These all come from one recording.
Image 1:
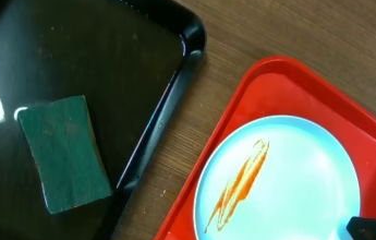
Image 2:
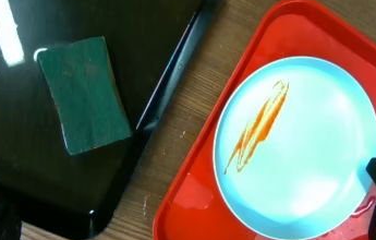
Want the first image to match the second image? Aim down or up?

Down.

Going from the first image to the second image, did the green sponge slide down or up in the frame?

Up.

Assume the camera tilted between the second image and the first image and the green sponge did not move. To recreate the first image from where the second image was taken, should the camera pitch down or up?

Up.

